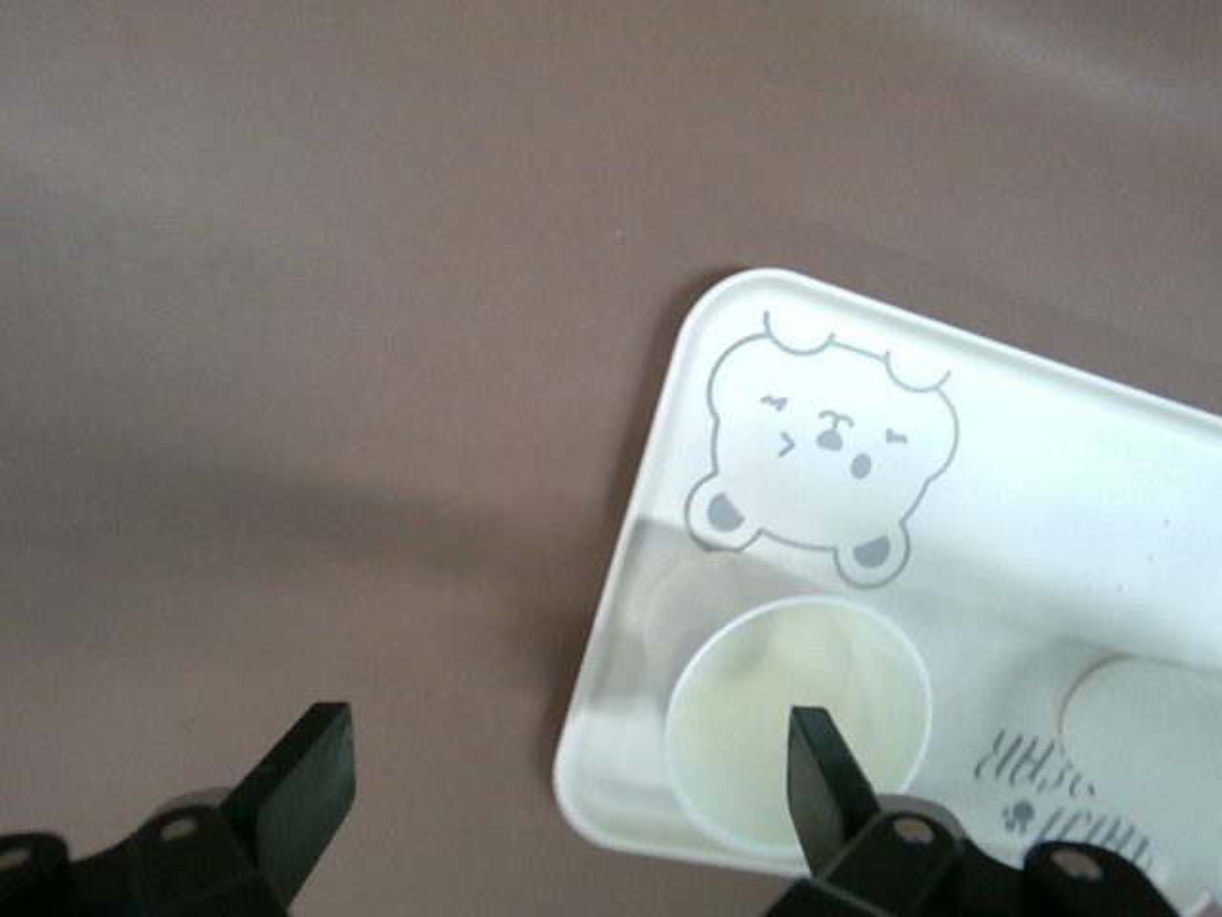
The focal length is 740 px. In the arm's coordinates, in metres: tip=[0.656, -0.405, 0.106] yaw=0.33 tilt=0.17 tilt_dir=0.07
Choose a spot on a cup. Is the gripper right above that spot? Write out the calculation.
Cup: at (799, 650)
Where the gripper would land: (540, 600)
Gap right in the picture ≈ 0.098 m
Gap up in the picture ≈ -0.025 m
Picture right, in the arm's axes = (cos(yaw), sin(yaw)) = (cos(0.33), sin(0.33)) = (0.946, 0.324)
Picture up, in the arm's axes = (-sin(yaw), cos(yaw)) = (-0.324, 0.946)
Move = gap right × picture right + gap up × picture up = 0.098 × (0.946, 0.324) + (-0.025) × (-0.324, 0.946) = (0.101, 0.008) m
Goal = tip + move = (0.656, -0.405) + (0.101, 0.008) = (0.757, -0.397) m
Length of the move = √(0.101² + 0.008²) = 0.101 m
Lined up (within 0.02 m)? 0.101 ≥ 0.02, so no
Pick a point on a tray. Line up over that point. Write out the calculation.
Tray: at (1016, 505)
Where the gripper would land: (540, 600)
Gap right in the picture ≈ 0.188 m
Gap up in the picture ≈ 0.027 m
Picture right, in the arm's axes = (cos(yaw), sin(yaw)) = (cos(0.33), sin(0.33)) = (0.946, 0.324)
Picture up, in the arm's axes = (-sin(yaw), cos(yaw)) = (-0.324, 0.946)
Move = gap right × picture right + gap up × picture up = 0.188 × (0.946, 0.324) + 0.027 × (-0.324, 0.946) = (0.169, 0.086) m
Goal = tip + move = (0.656, -0.405) + (0.169, 0.086) = (0.825, -0.319) m
Length of the move = √(0.169² + 0.086²) = 0.190 m
Lined up to begin with (within 0.02 m)? 0.190 ≥ 0.02, so no
